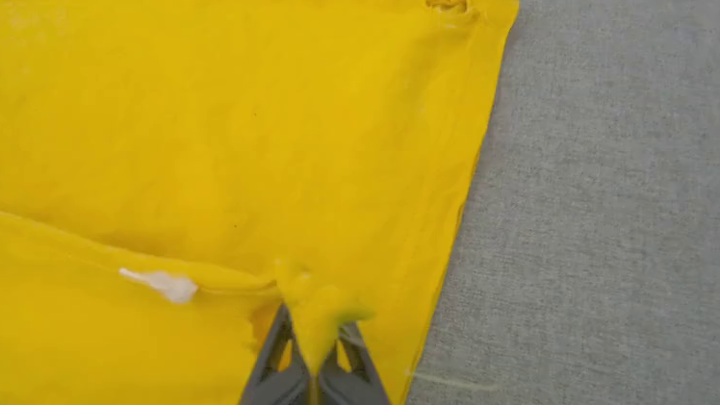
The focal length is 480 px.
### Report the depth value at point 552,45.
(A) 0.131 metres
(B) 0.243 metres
B

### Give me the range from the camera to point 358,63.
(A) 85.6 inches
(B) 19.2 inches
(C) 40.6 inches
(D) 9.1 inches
D

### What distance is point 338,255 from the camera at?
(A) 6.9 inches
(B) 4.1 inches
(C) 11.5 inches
A

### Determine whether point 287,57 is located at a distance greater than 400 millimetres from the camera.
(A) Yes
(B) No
B

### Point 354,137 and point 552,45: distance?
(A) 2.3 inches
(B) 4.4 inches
B

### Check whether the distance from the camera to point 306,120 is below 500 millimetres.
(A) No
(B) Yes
B

